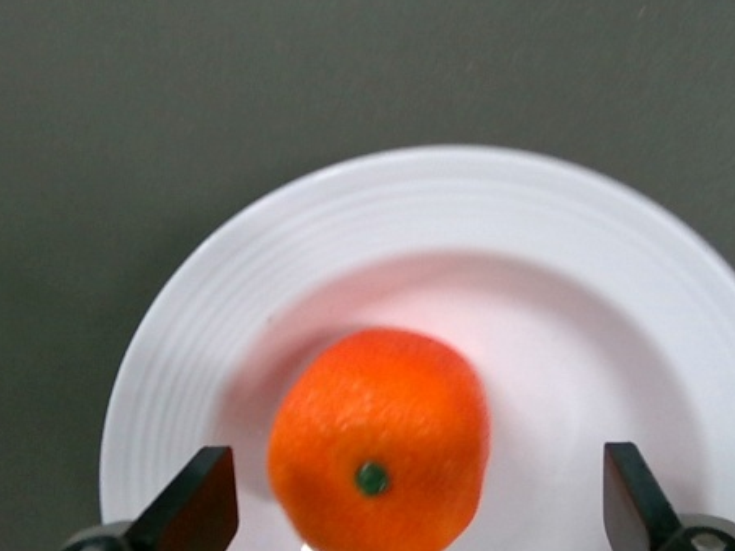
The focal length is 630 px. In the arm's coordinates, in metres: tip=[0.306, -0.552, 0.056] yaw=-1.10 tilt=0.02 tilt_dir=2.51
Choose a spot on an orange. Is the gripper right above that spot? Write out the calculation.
Orange: pixel (379, 439)
Where the gripper would land: (424, 475)
Error right in the image ≈ -0.012 m
Error up in the image ≈ 0.010 m
Image right, in the arm's axes = (cos(yaw), sin(yaw)) = (cos(-1.10), sin(-1.10)) = (0.454, -0.891)
Image up, in the arm's axes = (-sin(yaw), cos(yaw)) = (0.891, 0.454)
Move = error right × image right + error up × image up = -0.012 × (0.454, -0.891) + 0.010 × (0.891, 0.454) = (0.003, 0.015) m
Goal = tip + move = (0.306, -0.552) + (0.003, 0.015) = (0.309, -0.537) m
Length of the move = √(0.003² + 0.015²) = 0.015 m
Lined up (within 0.02 m)? 0.015 < 0.02, so yes
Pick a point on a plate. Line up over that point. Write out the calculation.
Plate: pixel (607, 329)
Where the gripper would land: (424, 475)
Error right in the image ≈ 0.055 m
Error up in the image ≈ 0.031 m
Image right, in the arm's axes = (cos(yaw), sin(yaw)) = (cos(-1.10), sin(-1.10)) = (0.454, -0.891)
Image up, in the arm's axes = (-sin(yaw), cos(yaw)) = (0.891, 0.454)
Move = error right × image right + error up × image up = 0.055 × (0.454, -0.891) + 0.031 × (0.891, 0.454) = (0.053, -0.035) m
Goal = tip + move = (0.306, -0.552) + (0.053, -0.035) = (0.359, -0.587) m
Length of the move = √(0.053² + (-0.035)²) = 0.064 m
Lined up to begin with (within 0.02 m)? 0.064 ≥ 0.02, so no
